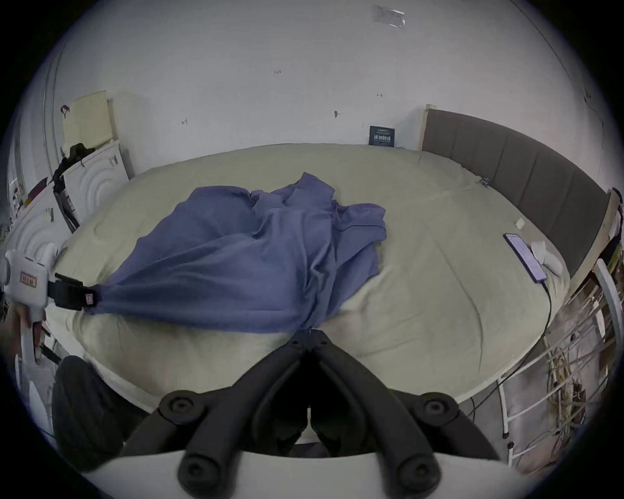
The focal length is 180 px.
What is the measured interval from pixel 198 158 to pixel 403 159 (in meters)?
1.18

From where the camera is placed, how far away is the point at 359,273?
22.2cm

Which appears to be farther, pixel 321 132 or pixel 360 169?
pixel 321 132

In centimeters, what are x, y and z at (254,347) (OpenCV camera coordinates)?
(-6.2, 10.5, 17.5)

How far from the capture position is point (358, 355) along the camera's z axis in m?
0.17

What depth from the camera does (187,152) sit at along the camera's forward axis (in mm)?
978

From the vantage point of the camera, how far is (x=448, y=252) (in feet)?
0.88

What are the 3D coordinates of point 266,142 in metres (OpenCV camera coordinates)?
(-0.285, -0.679, 1.016)

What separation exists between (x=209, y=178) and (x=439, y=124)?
1211 mm

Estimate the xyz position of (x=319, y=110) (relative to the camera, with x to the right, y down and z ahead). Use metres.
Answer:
(0.043, -0.838, 0.908)

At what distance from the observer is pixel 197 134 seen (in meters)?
0.91

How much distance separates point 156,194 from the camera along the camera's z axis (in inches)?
19.64

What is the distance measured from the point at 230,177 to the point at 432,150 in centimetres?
110.1

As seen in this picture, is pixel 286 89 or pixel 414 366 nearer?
pixel 414 366

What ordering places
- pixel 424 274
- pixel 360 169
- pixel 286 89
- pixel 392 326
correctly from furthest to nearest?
pixel 286 89
pixel 360 169
pixel 424 274
pixel 392 326

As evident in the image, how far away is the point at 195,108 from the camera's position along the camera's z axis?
0.79m

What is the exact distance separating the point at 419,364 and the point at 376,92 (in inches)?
51.63

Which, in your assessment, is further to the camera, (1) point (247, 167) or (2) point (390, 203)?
(1) point (247, 167)

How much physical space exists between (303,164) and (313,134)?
578mm

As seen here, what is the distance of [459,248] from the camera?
0.905 ft

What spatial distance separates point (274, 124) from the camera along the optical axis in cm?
94.8

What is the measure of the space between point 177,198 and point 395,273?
23.25 inches

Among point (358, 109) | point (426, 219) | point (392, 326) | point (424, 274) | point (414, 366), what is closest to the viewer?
point (414, 366)
